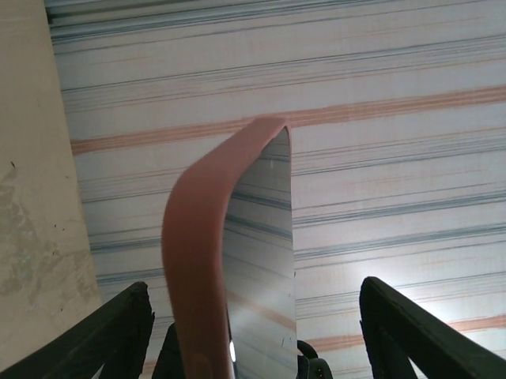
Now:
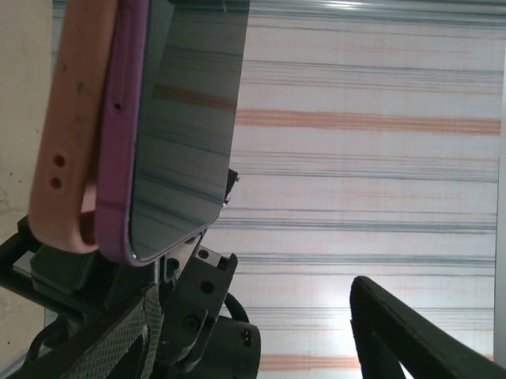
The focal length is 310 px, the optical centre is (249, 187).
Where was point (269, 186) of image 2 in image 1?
[291, 187]
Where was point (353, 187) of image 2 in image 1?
[373, 175]
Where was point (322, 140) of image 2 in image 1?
[336, 135]
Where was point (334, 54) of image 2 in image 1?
[339, 44]
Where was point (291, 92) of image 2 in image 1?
[300, 91]
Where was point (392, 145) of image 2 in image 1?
[407, 128]
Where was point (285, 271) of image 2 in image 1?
[316, 264]
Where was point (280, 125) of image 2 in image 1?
[293, 126]
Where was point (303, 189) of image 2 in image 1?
[324, 184]
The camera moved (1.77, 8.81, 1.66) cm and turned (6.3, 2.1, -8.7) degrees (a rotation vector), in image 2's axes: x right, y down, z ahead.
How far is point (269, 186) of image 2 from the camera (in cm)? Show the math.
In image 1: (291, 187)
Lens distortion: small
With the camera's turn undone = (291, 187) rotated by (-6.3, -2.1, 8.7) degrees = (277, 227)
Disparity in y = 227 - 186 = 41 px
Pixels from centre = 227 - 187 = 40 px
Depth = (focal length * move down - pixels from centre * move ahead) / disparity = (310 * 8.81 - 40 * 1.66) / 41 = (2731.1 - 66.4) / 41 = 2664.7 / 41 = 65.0 cm
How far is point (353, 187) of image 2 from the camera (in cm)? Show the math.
In image 1: (373, 175)
Lens distortion: small
With the camera's turn undone = (373, 175) rotated by (-6.3, -2.1, 8.7) degrees = (358, 227)
Disparity in y = 227 - 187 = 40 px
Pixels from centre = 227 - 187 = 40 px
Depth = (focal length * move down - pixels from centre * move ahead) / disparity = (310 * 8.81 - 40 * 1.66) / 40 = (2731.1 - 66.4) / 40 = 2664.7 / 40 = 66.6 cm
